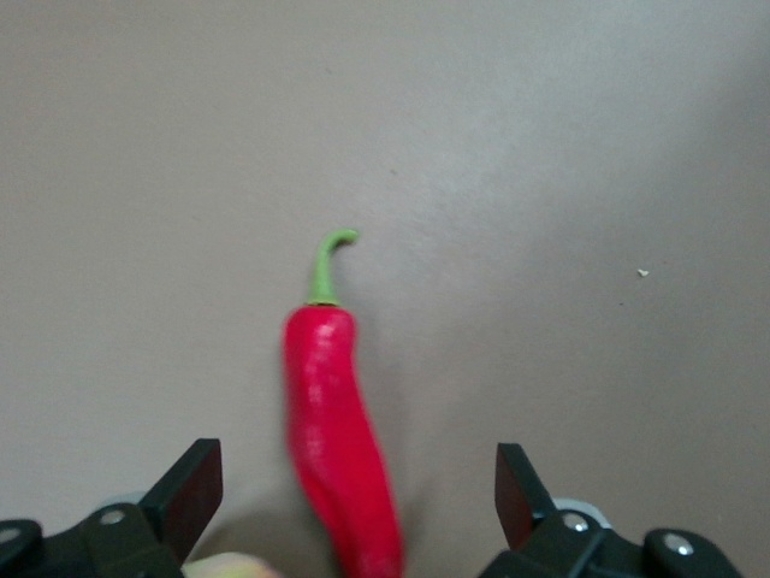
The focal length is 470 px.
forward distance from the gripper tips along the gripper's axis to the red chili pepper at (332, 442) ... 0.03 meters
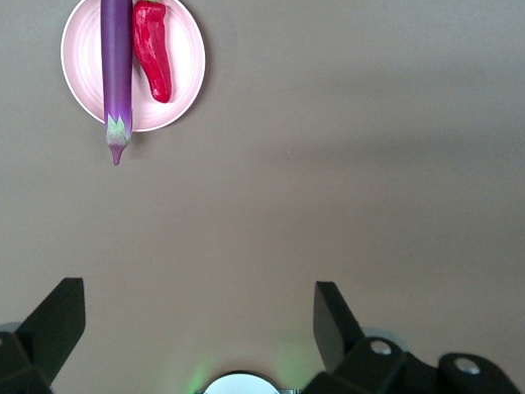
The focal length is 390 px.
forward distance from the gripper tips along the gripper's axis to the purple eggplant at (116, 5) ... 0.33 meters
